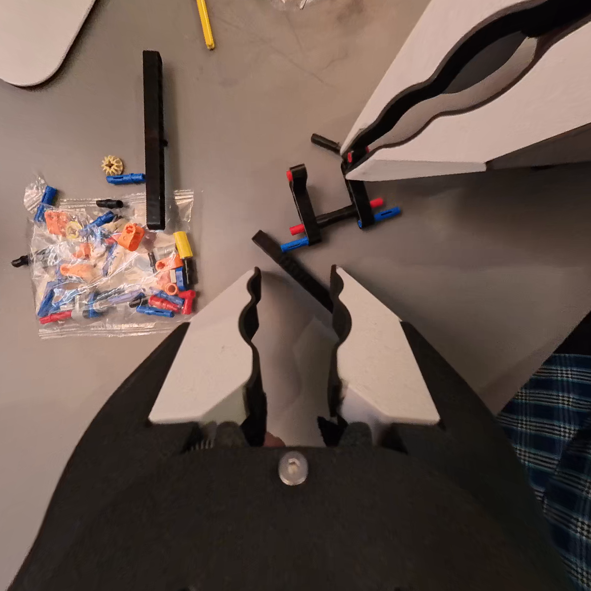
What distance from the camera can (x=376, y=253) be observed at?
15.1cm

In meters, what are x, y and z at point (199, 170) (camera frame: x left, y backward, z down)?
(0.060, -0.156, -0.079)

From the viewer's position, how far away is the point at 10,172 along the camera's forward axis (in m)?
0.164

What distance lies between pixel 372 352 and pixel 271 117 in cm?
15.0

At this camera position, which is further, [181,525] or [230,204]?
[230,204]

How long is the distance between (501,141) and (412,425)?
0.318 feet

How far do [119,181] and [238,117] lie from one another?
8.4 cm

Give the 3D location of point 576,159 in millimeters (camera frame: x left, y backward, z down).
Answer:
(-87, -76, -42)

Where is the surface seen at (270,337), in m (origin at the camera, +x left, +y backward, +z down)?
(0.016, -0.159, 0.027)

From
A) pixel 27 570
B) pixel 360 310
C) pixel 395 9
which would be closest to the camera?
pixel 27 570

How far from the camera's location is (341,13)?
144mm

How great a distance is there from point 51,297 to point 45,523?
0.167 metres

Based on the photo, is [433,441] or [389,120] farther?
[389,120]

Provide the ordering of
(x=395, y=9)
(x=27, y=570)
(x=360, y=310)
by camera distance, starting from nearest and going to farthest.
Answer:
(x=27, y=570) → (x=360, y=310) → (x=395, y=9)

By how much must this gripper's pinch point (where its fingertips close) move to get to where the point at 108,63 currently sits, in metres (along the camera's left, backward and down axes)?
(0.117, -0.004, -0.130)

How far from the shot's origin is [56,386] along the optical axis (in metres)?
0.170

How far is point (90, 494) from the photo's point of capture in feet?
0.160

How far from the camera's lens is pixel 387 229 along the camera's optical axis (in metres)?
0.150

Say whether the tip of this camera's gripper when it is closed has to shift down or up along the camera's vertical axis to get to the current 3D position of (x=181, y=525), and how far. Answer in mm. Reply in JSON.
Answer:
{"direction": "down", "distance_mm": 54}

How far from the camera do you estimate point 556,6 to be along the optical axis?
0.239 feet

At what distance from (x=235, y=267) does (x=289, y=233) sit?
4.0cm

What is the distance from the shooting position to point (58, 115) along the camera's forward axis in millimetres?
159

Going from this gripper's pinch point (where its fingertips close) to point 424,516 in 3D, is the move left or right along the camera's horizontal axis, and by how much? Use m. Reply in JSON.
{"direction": "right", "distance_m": 0.022}

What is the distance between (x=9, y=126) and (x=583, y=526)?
413 millimetres

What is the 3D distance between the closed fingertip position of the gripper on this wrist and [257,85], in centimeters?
11.4

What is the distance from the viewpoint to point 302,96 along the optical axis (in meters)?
0.149

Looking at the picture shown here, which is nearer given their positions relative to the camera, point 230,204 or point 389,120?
point 389,120
